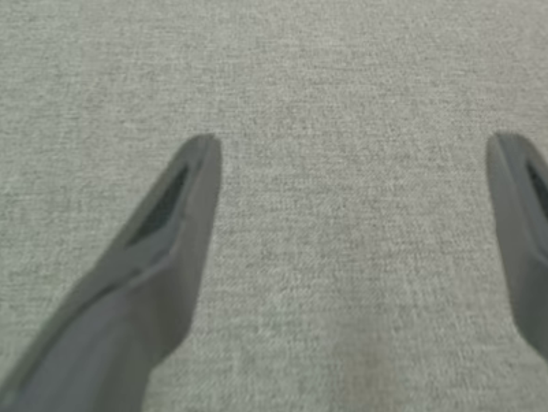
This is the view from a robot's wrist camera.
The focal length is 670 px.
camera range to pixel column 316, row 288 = 167 mm.
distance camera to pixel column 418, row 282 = 170 mm.
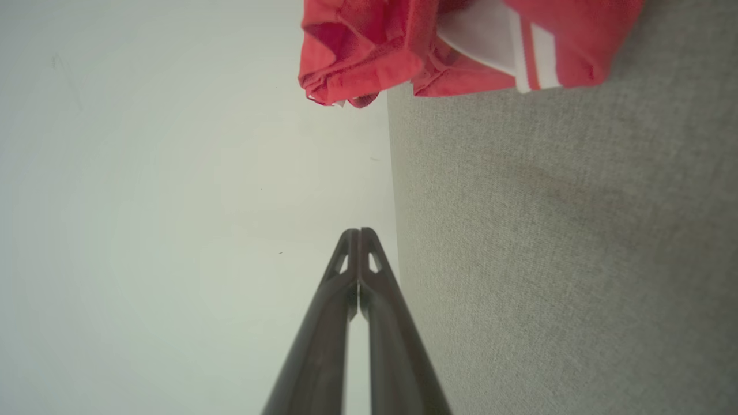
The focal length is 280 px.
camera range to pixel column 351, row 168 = 544 mm.
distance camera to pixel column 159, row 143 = 476 mm.
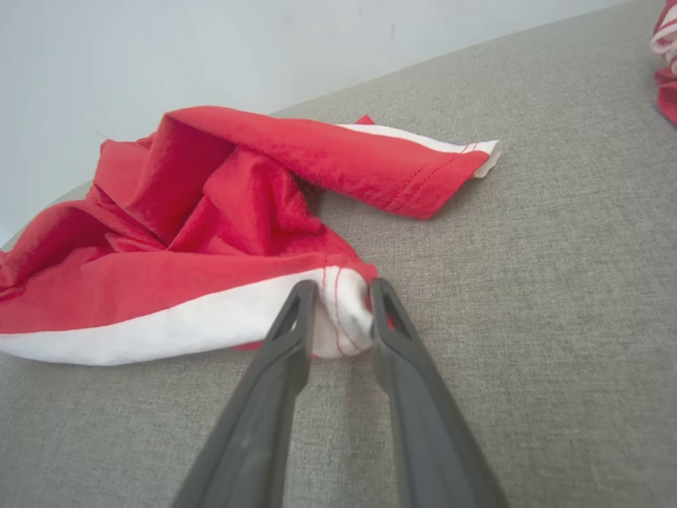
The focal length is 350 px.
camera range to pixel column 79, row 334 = 164 mm.
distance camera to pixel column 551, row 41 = 229 mm.
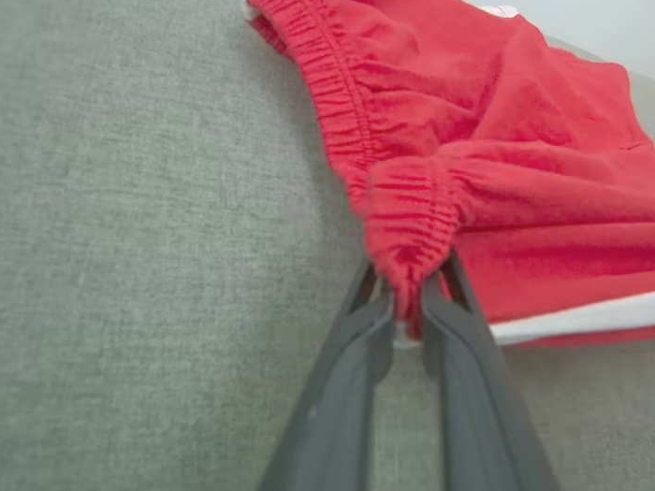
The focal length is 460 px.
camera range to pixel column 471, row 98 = 186 mm.
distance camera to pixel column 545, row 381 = 152 mm.
